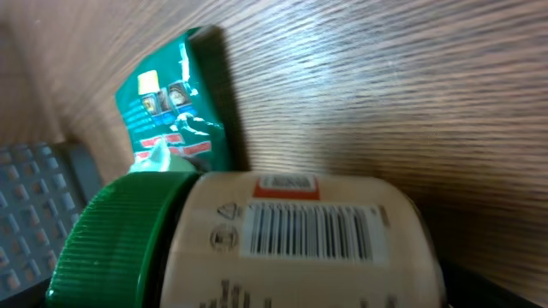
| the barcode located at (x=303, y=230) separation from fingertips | 3.6 cm. |
